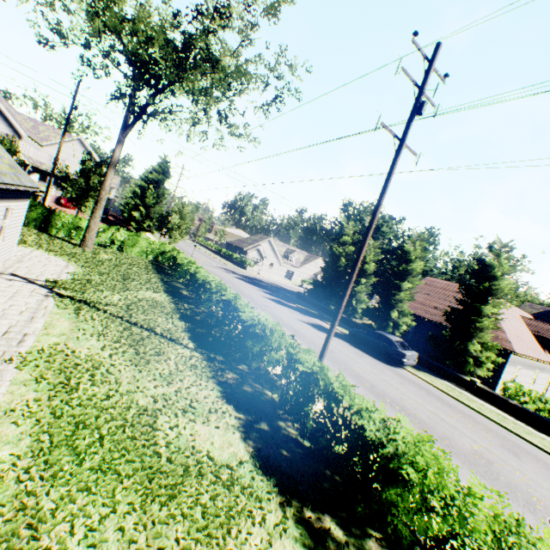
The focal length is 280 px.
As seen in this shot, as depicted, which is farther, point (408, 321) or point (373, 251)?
point (373, 251)

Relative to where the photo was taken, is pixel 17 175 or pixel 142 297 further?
pixel 142 297

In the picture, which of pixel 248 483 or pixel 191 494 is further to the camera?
pixel 248 483

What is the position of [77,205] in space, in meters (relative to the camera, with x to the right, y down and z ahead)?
(-17.13, -6.01, 23.89)

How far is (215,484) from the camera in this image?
15.8 ft

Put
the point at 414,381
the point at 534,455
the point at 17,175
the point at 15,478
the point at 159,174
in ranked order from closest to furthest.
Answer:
the point at 15,478 → the point at 17,175 → the point at 534,455 → the point at 414,381 → the point at 159,174

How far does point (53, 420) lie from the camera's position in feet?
16.3

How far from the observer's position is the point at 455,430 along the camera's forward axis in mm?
10992

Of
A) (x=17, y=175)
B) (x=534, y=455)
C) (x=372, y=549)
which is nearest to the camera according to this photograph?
(x=372, y=549)

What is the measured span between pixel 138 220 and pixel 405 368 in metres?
36.6

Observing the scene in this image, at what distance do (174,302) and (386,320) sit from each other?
62.8 ft

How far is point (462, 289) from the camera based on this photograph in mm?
20281

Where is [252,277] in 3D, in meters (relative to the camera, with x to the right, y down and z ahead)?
(-3.44, 0.32, 41.50)

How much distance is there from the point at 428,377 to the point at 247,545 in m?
17.3

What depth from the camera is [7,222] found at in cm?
1105

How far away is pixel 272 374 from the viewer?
9.34 meters

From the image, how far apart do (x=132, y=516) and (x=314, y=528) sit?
295 cm

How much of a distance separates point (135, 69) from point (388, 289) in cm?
2719

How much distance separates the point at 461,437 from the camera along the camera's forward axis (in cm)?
1052

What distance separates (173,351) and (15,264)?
8.94 m

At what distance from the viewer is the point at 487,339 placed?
763 inches

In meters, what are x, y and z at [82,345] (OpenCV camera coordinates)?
(-5.39, 1.96, 7.71)

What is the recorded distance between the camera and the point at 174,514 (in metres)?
4.08
